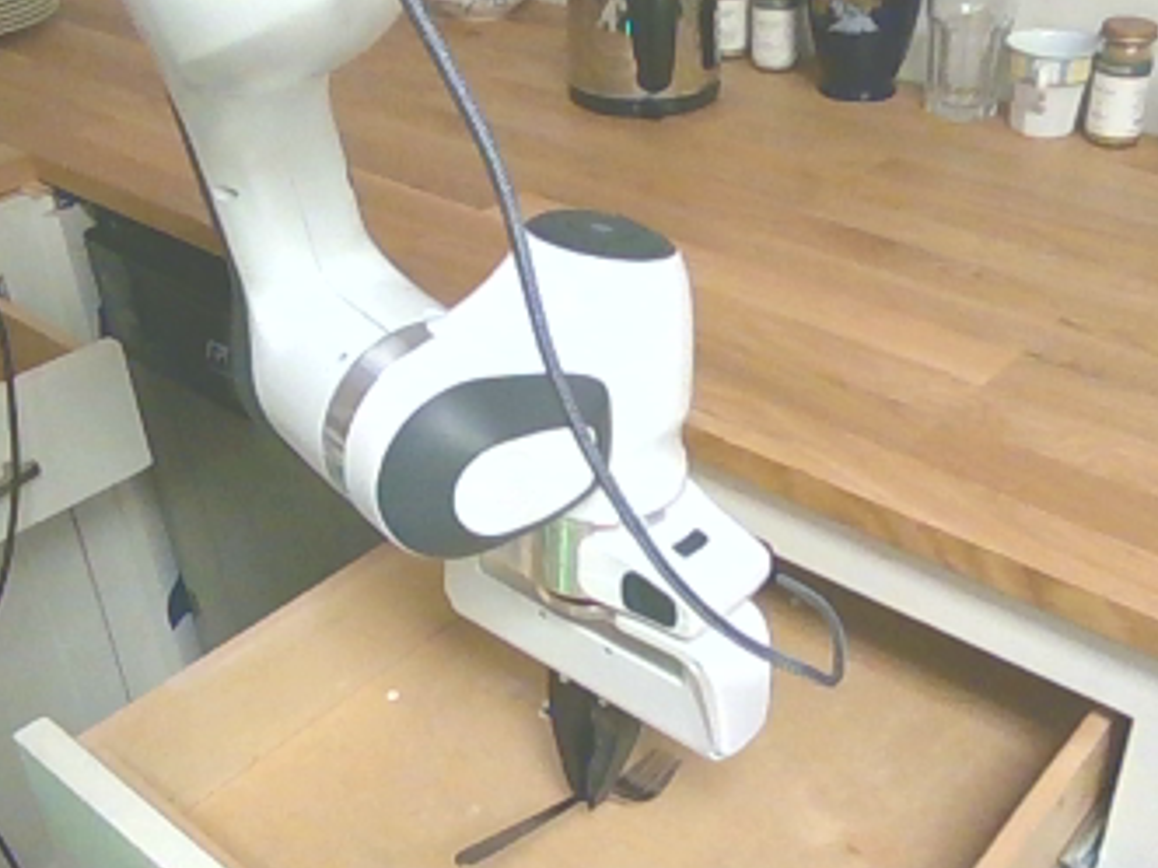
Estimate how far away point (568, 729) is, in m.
0.751
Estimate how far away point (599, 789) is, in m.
0.752
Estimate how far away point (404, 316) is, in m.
0.594
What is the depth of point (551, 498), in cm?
57.9
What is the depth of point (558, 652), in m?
0.718
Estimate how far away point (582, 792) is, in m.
0.767
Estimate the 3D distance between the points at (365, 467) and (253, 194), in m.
0.126
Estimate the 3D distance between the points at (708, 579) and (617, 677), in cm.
9.0
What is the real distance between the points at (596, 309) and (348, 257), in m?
0.125
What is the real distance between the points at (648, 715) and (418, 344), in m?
0.236
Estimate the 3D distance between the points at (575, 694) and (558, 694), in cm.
1.5
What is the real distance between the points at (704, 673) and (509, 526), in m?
0.130
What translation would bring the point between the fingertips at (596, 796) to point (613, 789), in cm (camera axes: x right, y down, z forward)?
1.0, -0.6, -0.8
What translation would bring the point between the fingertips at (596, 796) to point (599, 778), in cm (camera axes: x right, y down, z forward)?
0.3, -1.8, -2.9
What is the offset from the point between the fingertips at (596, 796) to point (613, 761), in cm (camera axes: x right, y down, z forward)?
1.0, -2.7, -3.0
